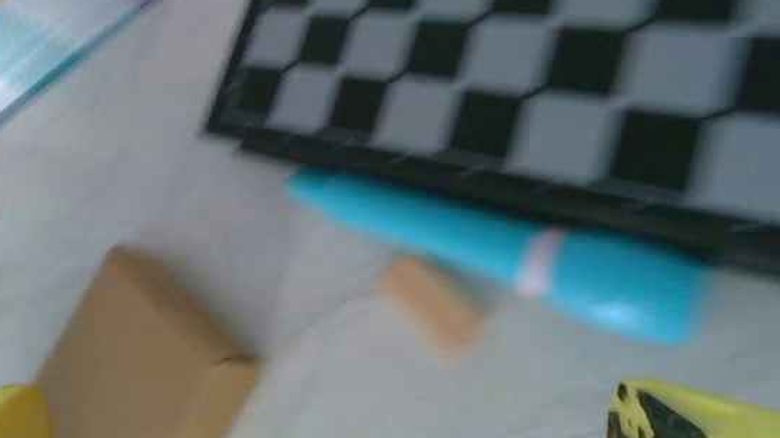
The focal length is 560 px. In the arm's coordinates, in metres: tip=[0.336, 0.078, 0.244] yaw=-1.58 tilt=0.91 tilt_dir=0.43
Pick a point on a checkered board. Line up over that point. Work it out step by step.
Checkered board: pixel (557, 55)
Spot straight below the gripper: (548, 395)
Error right in the picture ≈ 0.033 m
Error up in the picture ≈ 0.165 m
Picture right, in the arm's axes = (cos(yaw), sin(yaw)) = (cos(-1.58), sin(-1.58)) = (-0.009, -1.000)
Picture up, in the arm's axes = (-sin(yaw), cos(yaw)) = (1.000, -0.009)
Move = error right · picture right + error up · picture up = 0.033 · (-0.009, -1.000) + 0.165 · (1.000, -0.009) = (0.165, -0.034) m
New position = tip + move = (0.336, 0.078) + (0.165, -0.034) = (0.501, 0.044) m
Distance to move = √(0.165² + (-0.034)²) = 0.168 m
Already lined up (within 0.02 m)? 0.168 ≥ 0.02, so no
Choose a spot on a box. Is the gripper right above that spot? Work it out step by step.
Box: pixel (146, 384)
Spot straight below the gripper: (548, 395)
Error right in the picture ≈ -0.243 m
Error up in the picture ≈ 0.010 m
Picture right, in the arm's axes = (cos(yaw), sin(yaw)) = (cos(-1.58), sin(-1.58)) = (-0.009, -1.000)
Picture up, in the arm's axes = (-sin(yaw), cos(yaw)) = (1.000, -0.009)
Move = error right · picture right + error up · picture up = -0.243 · (-0.009, -1.000) + 0.010 · (1.000, -0.009) = (0.012, 0.243) m
New position = tip + move = (0.336, 0.078) + (0.012, 0.243) = (0.348, 0.321) m
Distance to move = √(0.012² + 0.243²) = 0.243 m
Lined up (within 0.02 m)? 0.243 ≥ 0.02, so no
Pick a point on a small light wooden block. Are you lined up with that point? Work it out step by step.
Small light wooden block: pixel (424, 291)
Spot straight below the gripper: (548, 395)
Error right in the picture ≈ -0.057 m
Error up in the picture ≈ 0.057 m
Picture right, in the arm's axes = (cos(yaw), sin(yaw)) = (cos(-1.58), sin(-1.58)) = (-0.009, -1.000)
Picture up, in the arm's axes = (-sin(yaw), cos(yaw)) = (1.000, -0.009)
Move = error right · picture right + error up · picture up = -0.057 · (-0.009, -1.000) + 0.057 · (1.000, -0.009) = (0.058, 0.056) m
New position = tip + move = (0.336, 0.078) + (0.058, 0.056) = (0.394, 0.134) m
Distance to move = √(0.058² + 0.056²) = 0.081 m
Lined up (within 0.02 m)? 0.081 ≥ 0.02, so no
